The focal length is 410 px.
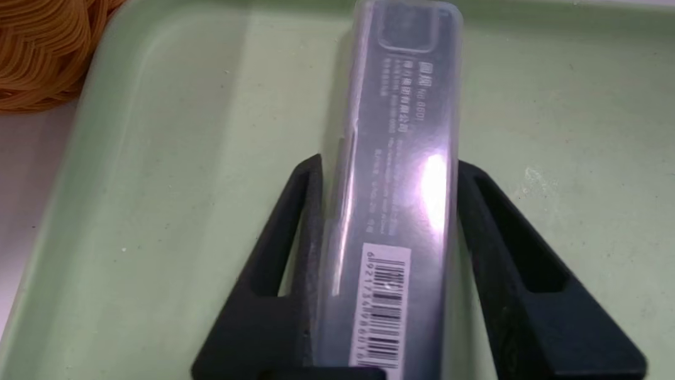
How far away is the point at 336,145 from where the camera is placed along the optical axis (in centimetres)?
13.3

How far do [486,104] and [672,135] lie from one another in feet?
0.211

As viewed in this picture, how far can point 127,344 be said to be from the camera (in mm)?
116

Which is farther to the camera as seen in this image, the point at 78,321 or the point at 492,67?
the point at 492,67

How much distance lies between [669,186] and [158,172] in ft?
0.543

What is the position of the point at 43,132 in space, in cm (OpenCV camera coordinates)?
(-9.8, -1.9, 13.9)

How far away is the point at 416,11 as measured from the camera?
13.8 cm

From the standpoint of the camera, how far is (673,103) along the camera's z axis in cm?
13.5

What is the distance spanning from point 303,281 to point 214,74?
0.081 meters

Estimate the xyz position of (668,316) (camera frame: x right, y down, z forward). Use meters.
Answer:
(0.098, 0.038, 0.114)

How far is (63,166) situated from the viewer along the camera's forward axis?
12.2cm

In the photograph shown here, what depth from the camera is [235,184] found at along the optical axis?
5.12 inches

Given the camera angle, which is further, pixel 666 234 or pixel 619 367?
pixel 666 234

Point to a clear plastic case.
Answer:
(396, 165)

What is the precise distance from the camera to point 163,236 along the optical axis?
0.125 m

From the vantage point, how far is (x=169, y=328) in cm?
11.7
